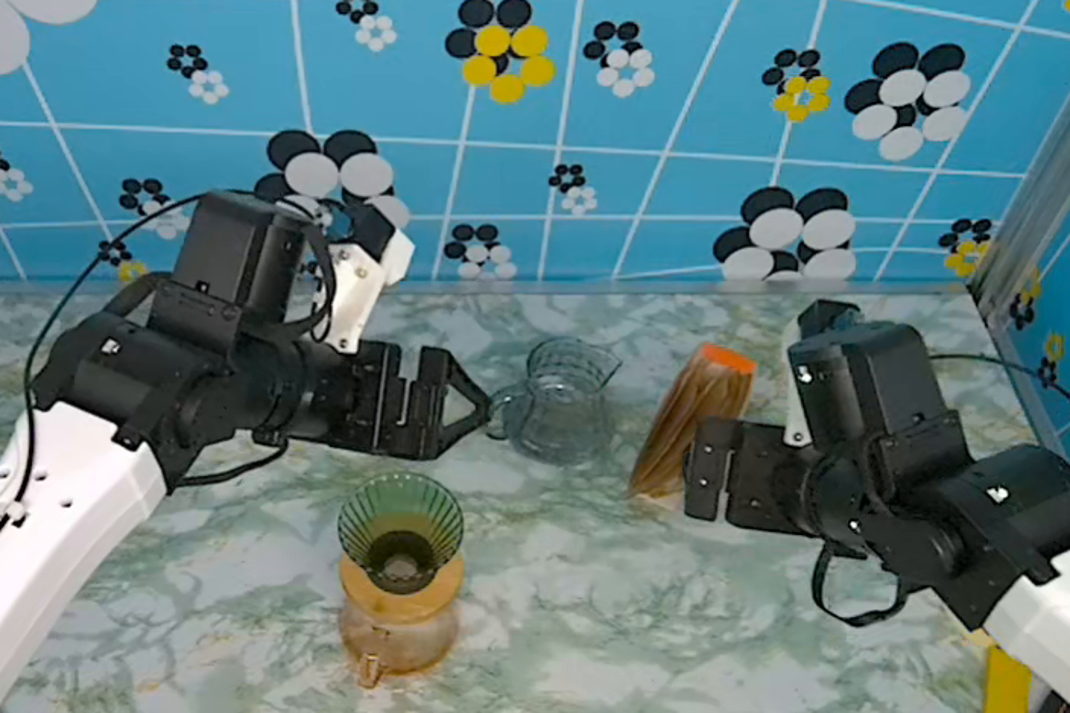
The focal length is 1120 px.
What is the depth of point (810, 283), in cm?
126.6
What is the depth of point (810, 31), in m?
1.039
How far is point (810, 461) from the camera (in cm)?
66.3
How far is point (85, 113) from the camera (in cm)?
110.3
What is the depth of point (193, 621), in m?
0.984
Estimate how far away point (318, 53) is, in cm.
106.1
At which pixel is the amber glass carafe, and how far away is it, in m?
(383, 630), 0.887 m
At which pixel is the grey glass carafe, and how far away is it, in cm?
(561, 412), 103.3 cm
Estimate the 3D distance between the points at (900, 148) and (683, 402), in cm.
36.6
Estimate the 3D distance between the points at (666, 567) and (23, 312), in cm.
71.9
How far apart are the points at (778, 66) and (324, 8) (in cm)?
43.4
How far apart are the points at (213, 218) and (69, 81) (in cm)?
58.8
